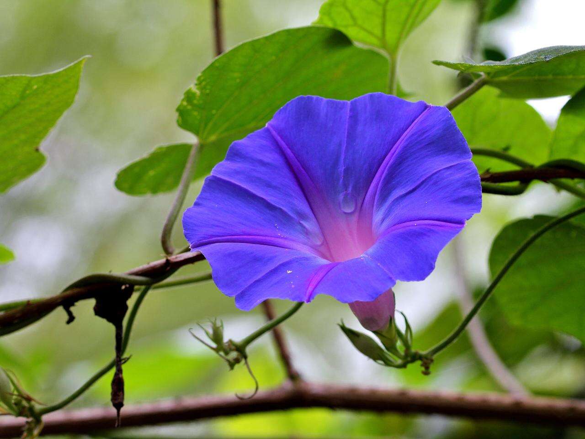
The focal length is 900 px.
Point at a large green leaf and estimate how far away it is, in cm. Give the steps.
Pixel: (256, 96)
Endpoints: (116, 181), (350, 43)
Size in pixels = √((350 − 116)² + (181 − 43)²) = 272 px
Actual size ≈ 7.5 cm
Depth = focal length × actual size / size in pixels = 900 × 7.5 / 272 = 24.8 cm
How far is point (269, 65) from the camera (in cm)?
24.2
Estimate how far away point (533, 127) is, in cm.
27.1
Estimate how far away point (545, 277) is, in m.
0.261
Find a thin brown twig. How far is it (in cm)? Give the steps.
Pixel: (281, 343)
Endpoints: (265, 300), (295, 380)
Size in pixels = √((295 − 265)² + (380 − 300)²) = 85 px
Actual size ≈ 3.0 cm
Depth = focal length × actual size / size in pixels = 900 × 3.0 / 85 = 31.8 cm
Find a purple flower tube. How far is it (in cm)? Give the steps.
Pixel: (335, 203)
Endpoints: (192, 247), (471, 163)
Size in pixels = √((471 − 192)² + (247 − 163)²) = 291 px
Actual size ≈ 6.7 cm
Depth = focal length × actual size / size in pixels = 900 × 6.7 / 291 = 20.7 cm
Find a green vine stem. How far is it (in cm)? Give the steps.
Pixel: (108, 365)
Endpoints: (42, 414), (150, 287)
Size in pixels = √((150 − 42)² + (414 − 287)²) = 167 px
Actual size ≈ 4.2 cm
Depth = focal length × actual size / size in pixels = 900 × 4.2 / 167 = 22.6 cm
